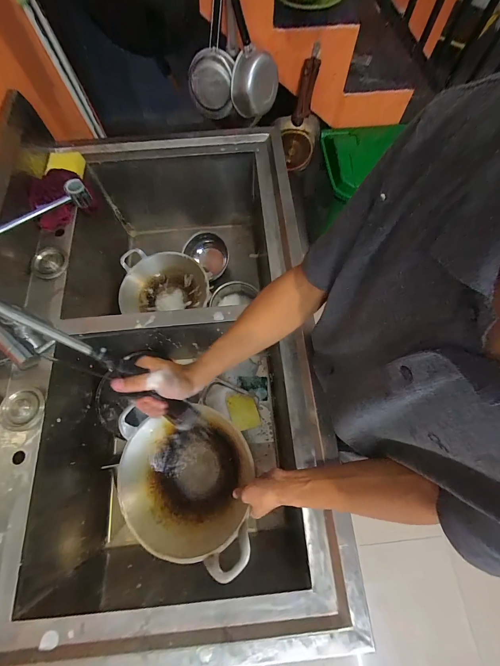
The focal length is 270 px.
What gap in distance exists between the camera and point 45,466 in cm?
61.2

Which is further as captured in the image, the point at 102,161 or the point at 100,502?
the point at 102,161

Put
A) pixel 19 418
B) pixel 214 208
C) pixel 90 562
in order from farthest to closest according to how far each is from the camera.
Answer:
1. pixel 214 208
2. pixel 90 562
3. pixel 19 418

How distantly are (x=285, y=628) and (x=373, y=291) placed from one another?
21.56 inches

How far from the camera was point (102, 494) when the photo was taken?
2.372 ft

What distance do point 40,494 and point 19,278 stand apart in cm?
50.3

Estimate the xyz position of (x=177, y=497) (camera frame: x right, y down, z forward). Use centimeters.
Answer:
(-16.0, 36.1, 59.8)

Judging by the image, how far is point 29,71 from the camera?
82.3cm

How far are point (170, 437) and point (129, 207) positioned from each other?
816 mm

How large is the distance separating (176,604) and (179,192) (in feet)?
3.537

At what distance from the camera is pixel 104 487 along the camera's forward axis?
28.81 inches

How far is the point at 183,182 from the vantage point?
0.911 m

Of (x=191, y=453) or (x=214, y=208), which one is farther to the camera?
(x=214, y=208)

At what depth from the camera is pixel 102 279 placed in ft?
2.853

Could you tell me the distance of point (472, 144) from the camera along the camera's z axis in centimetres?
20.5

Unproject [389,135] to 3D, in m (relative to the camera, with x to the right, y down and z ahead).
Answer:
(0.640, -0.905, 1.246)

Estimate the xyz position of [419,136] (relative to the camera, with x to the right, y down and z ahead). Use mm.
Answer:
(138, -160, 222)

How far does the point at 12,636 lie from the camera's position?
445 mm

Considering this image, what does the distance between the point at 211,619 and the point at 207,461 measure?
25.1 cm

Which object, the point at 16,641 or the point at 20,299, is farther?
the point at 20,299

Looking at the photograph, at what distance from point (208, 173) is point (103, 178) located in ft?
1.082

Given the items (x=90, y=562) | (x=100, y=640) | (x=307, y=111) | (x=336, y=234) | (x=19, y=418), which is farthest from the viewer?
(x=307, y=111)

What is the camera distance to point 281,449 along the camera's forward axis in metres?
0.813
